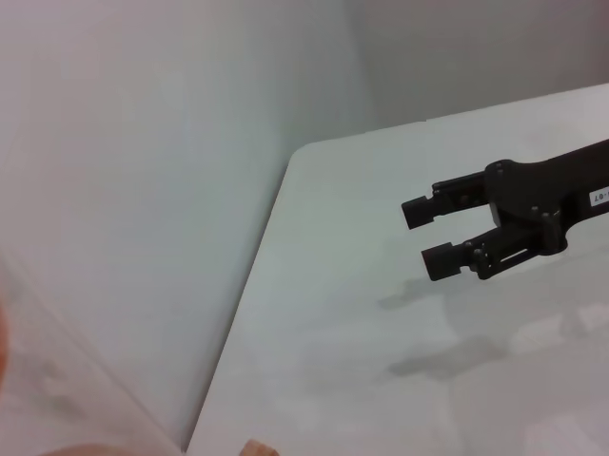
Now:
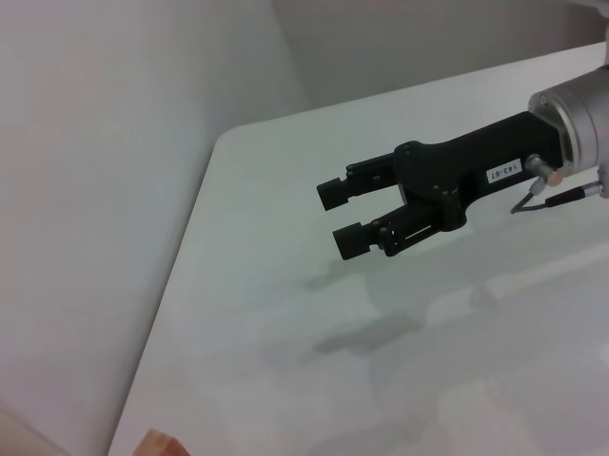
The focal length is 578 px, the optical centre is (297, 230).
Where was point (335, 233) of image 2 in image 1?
[424, 252]
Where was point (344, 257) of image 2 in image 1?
[433, 278]
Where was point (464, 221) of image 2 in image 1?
[565, 246]
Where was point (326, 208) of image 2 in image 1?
[410, 227]
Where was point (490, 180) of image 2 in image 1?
[593, 203]
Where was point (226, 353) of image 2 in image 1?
[299, 372]
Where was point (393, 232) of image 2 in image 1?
[486, 254]
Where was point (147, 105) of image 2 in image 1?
[224, 120]
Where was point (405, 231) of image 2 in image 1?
[500, 253]
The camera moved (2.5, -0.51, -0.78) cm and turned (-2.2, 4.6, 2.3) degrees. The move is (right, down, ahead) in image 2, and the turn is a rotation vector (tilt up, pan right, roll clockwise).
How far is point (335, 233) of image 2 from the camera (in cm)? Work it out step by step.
Match in image 1: (424, 252)
Lens distortion: small
Without the rotation = (424, 252) rotated by (2.2, -4.6, -2.3) degrees = (376, 226)
Parallax in x = 376 − 335 = 41 px
Pixels from centre = 376 − 297 = 79 px
Depth = (focal length × move right − pixels from centre × move ahead) ÷ parallax = (578 × 2.5 − 79 × (-0.78)) ÷ 41 = (1445 − (-61.62)) ÷ 41 = 1506.62 ÷ 41 = 36.7 cm
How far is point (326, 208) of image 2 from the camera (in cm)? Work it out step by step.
Match in image 1: (410, 227)
Lens distortion: small
Without the rotation = (410, 227) rotated by (2.2, -4.6, -2.3) degrees = (362, 201)
Parallax in x = 362 − 326 = 36 px
Pixels from centre = 362 − 297 = 65 px
Depth = (focal length × move right − pixels from centre × move ahead) ÷ parallax = (578 × 2.5 − 65 × (-0.78)) ÷ 36 = (1445 − (-50.7)) ÷ 36 = 1495.7 ÷ 36 = 41.5 cm
